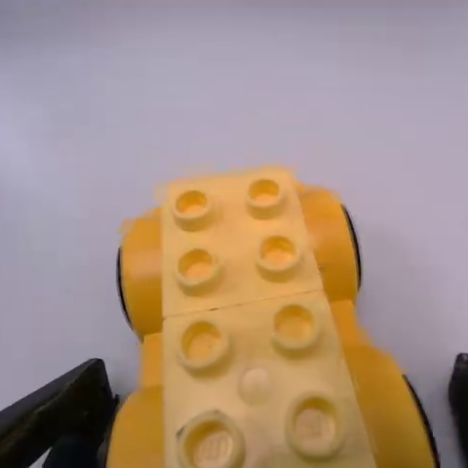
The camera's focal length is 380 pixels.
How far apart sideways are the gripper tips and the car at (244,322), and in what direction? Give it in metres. left by 0.007 m
